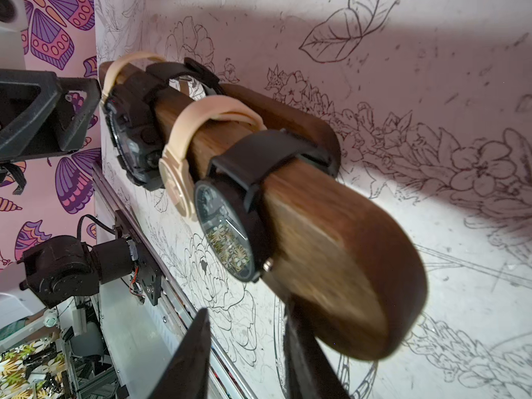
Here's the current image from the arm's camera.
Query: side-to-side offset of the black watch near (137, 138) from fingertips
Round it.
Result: left by 2 in
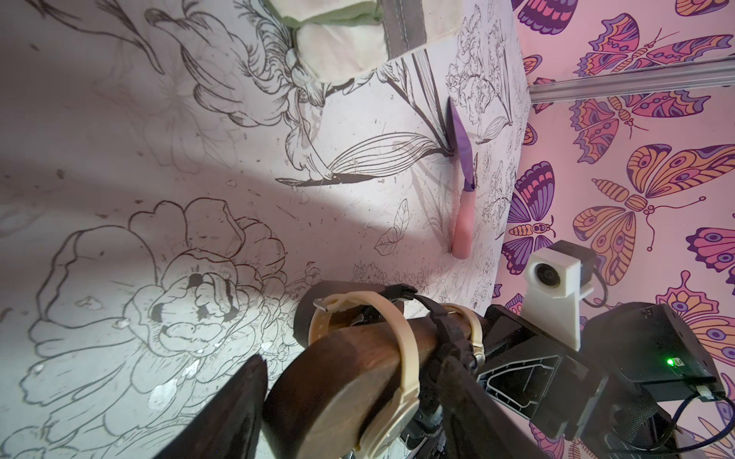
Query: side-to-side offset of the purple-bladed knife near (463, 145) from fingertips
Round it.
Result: right by 5 in
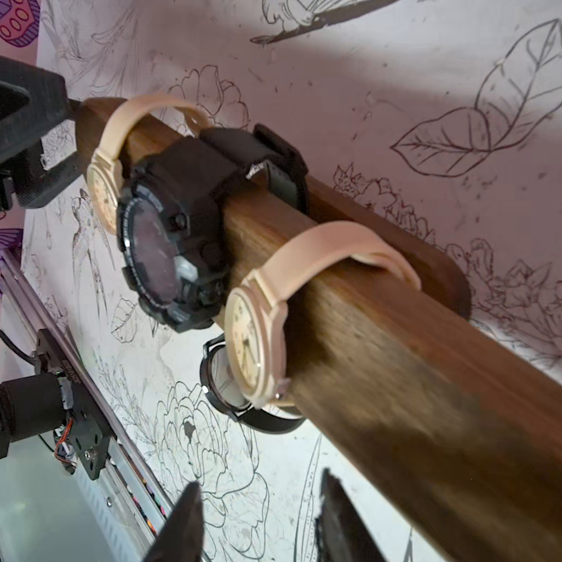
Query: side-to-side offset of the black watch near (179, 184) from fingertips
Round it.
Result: left by 1 in
